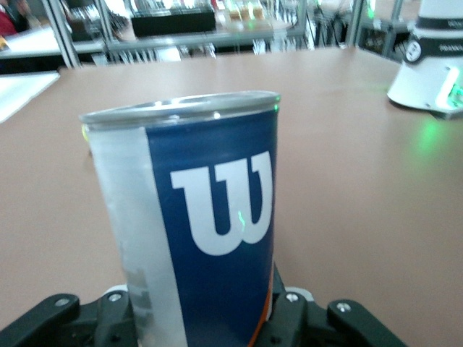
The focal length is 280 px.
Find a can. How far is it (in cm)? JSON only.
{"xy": [185, 164], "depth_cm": 7.0}
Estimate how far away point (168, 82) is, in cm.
88.9
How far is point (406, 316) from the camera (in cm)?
25.7
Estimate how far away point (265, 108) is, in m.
0.075
